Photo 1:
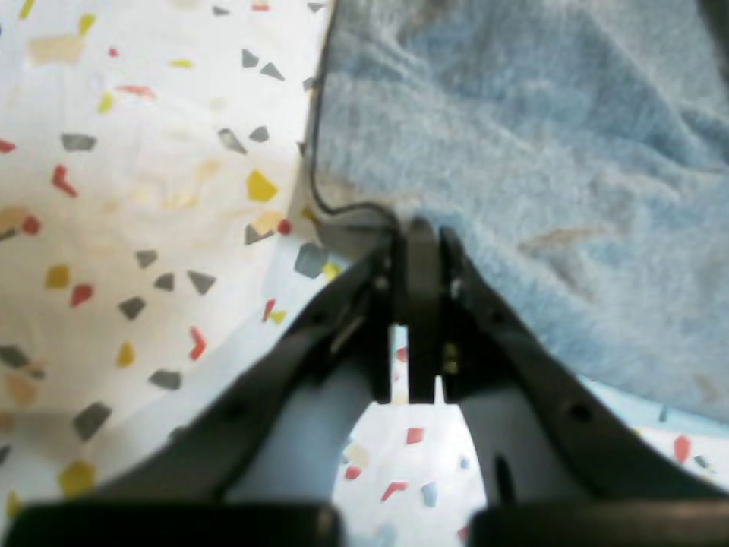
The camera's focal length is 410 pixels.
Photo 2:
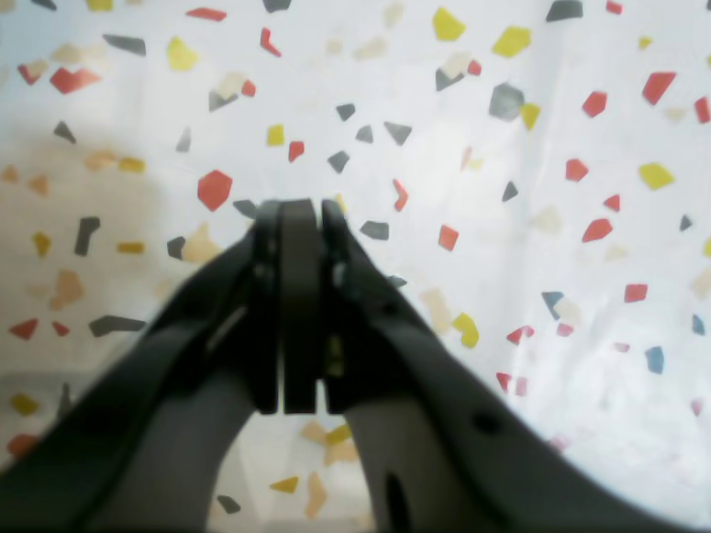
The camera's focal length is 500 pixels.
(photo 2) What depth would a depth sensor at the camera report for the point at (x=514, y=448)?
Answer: 2.5 inches.
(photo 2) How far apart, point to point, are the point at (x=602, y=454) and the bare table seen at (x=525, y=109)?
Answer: 5.2 inches.
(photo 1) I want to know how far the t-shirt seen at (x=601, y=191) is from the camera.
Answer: 7.4 inches.
